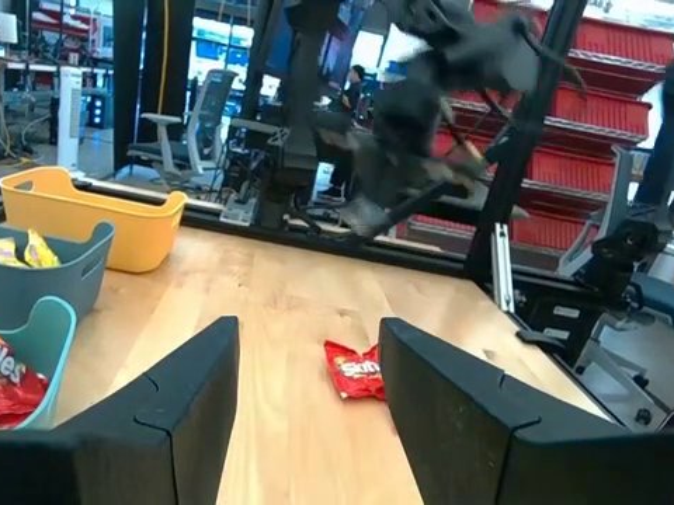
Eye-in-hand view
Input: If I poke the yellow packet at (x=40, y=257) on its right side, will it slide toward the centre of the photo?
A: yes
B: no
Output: B: no
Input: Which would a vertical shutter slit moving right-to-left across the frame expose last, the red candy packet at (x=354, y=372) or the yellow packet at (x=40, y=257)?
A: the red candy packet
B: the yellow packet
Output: B: the yellow packet
